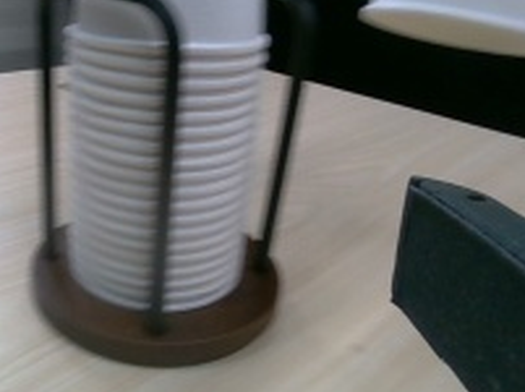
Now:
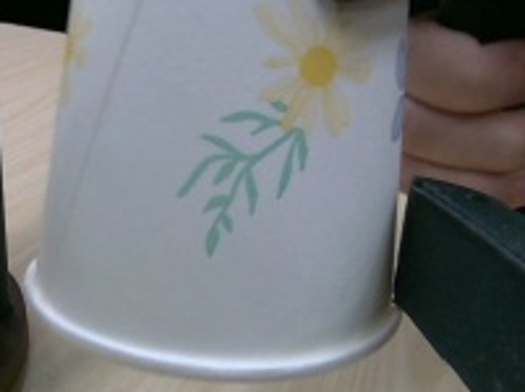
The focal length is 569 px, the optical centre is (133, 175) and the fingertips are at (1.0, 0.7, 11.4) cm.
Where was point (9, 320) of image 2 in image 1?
[269, 274]
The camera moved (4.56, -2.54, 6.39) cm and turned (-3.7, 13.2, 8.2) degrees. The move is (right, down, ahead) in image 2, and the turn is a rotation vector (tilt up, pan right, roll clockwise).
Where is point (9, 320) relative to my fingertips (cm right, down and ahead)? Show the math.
In image 1: (269, 274)
Lens distortion: small
Corrected for the turn = (269, 274) rotated by (3.7, -13.2, -8.2) degrees = (145, 224)
Disparity in x = 145 - 9 = 136 px
Pixels from centre = 145 - 133 = 12 px
Depth = (focal length · move right - pixels from centre · move ahead) / disparity = (569 · 4.56 - 12 · 6.39) / 136 = (2594.64 - 76.68) / 136 = 2517.96 / 136 = 18.5 cm
Right of the camera = (x - centre x) · depth / focal length = (9 - 133) · 18.5 / 569 = -4.0 cm
Down from the camera = (y - centre y) · depth / focal length = (320 - 175) · 18.5 / 569 = 4.7 cm
From the fingertips = (right, down, depth) - fingertips = (-4.0, 4.7, 18.5) - (1.0, 0.7, 11.4) = (-5.0, 4.0, 7.1) cm
Is that point where the fingertips would close? no
